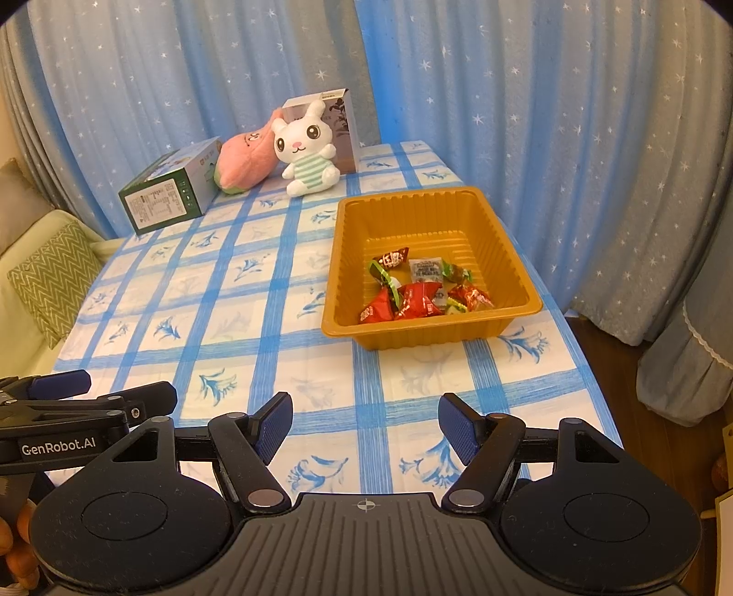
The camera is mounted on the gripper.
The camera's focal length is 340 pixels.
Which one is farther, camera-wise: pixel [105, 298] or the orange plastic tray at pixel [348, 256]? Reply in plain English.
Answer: Of the pair pixel [105, 298] and the orange plastic tray at pixel [348, 256], the one farther out is pixel [105, 298].
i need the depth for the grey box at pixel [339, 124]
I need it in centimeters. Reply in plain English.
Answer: The depth of the grey box at pixel [339, 124] is 64.3 cm.
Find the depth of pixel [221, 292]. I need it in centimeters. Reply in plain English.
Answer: Pixel [221, 292] appears at a camera distance of 50.3 cm.
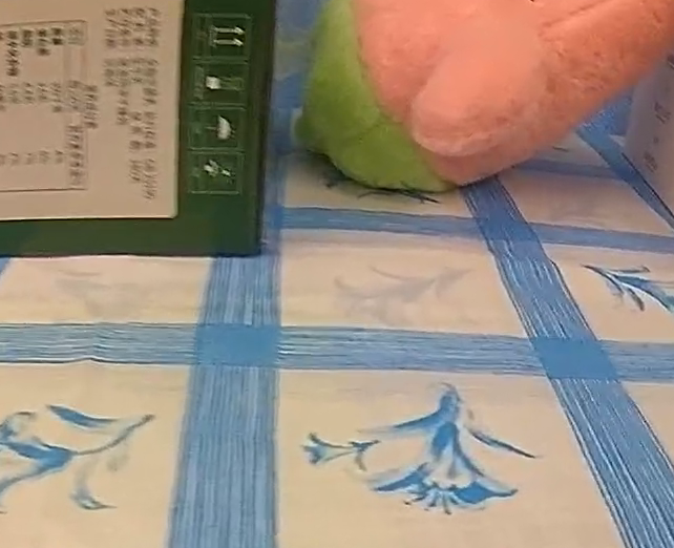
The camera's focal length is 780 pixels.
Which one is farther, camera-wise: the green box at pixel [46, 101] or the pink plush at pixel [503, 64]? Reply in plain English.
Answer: Of the pair the green box at pixel [46, 101] and the pink plush at pixel [503, 64], the one farther out is the pink plush.
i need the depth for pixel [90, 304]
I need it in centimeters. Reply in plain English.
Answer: The depth of pixel [90, 304] is 28.9 cm.
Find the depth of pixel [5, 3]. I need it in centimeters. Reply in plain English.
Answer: Pixel [5, 3] appears at a camera distance of 27.7 cm.
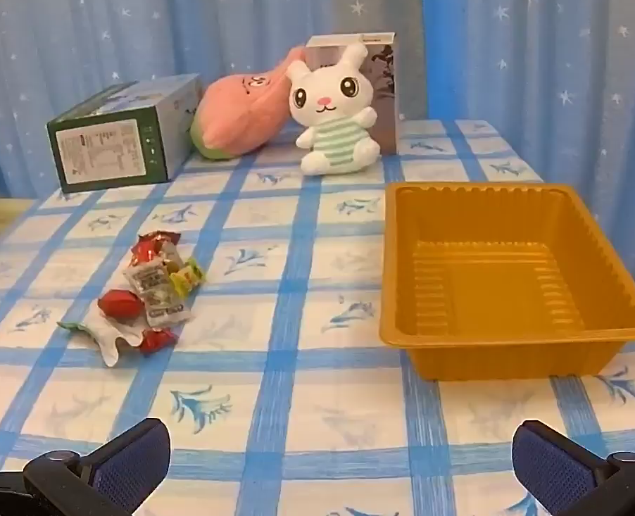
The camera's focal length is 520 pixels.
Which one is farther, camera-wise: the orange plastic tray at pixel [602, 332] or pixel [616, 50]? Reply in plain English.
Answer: Of the pair the orange plastic tray at pixel [602, 332] and pixel [616, 50], the one farther out is pixel [616, 50].
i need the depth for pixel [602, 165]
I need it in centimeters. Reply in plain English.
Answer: The depth of pixel [602, 165] is 91.3 cm.
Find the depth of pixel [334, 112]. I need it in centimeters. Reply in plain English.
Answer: Pixel [334, 112] appears at a camera distance of 73.8 cm.
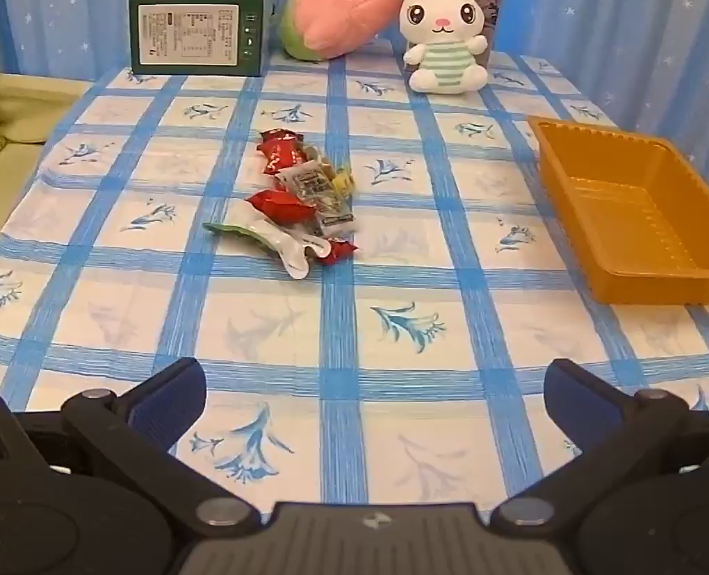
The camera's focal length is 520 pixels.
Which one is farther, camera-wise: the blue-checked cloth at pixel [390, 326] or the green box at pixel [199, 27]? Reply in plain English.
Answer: Of the pair the blue-checked cloth at pixel [390, 326] and the green box at pixel [199, 27], the one farther out is the green box.
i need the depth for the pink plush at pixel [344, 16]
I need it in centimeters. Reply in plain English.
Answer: The depth of the pink plush at pixel [344, 16] is 72.1 cm.
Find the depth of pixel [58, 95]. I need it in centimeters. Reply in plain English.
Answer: Pixel [58, 95] appears at a camera distance of 108.4 cm.
